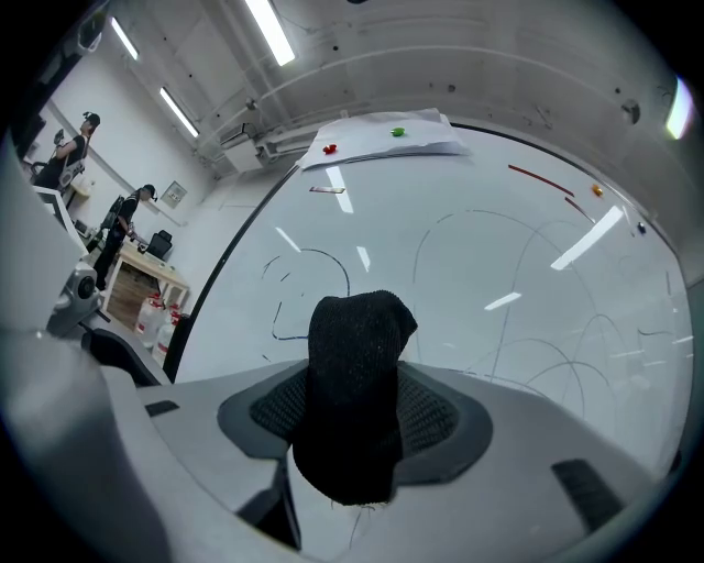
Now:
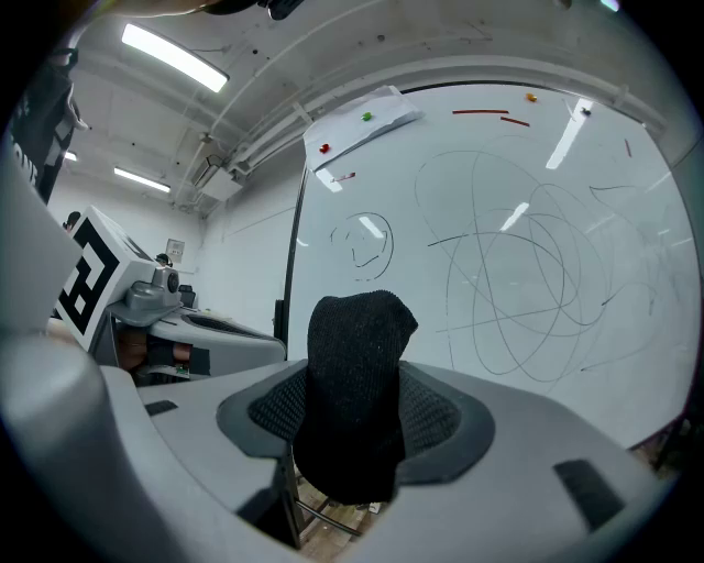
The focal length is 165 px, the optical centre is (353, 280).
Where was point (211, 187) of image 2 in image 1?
[235, 153]
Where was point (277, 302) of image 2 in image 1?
[181, 320]
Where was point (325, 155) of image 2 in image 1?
[326, 156]
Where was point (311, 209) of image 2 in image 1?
[270, 215]
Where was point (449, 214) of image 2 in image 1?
[459, 321]
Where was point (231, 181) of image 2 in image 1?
[254, 157]
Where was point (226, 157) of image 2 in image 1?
[260, 132]
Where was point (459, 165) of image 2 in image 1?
[502, 238]
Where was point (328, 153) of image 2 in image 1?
[331, 155]
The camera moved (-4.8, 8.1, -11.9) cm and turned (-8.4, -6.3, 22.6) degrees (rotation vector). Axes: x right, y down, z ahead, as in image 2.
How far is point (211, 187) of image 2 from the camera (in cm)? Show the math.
Match in image 1: (235, 153)
Lens distortion: too large to triangulate
Depth ≈ 214.8 cm
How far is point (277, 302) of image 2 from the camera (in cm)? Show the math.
Match in image 1: (181, 320)
Lens distortion: too large to triangulate
Depth ≈ 36.4 cm
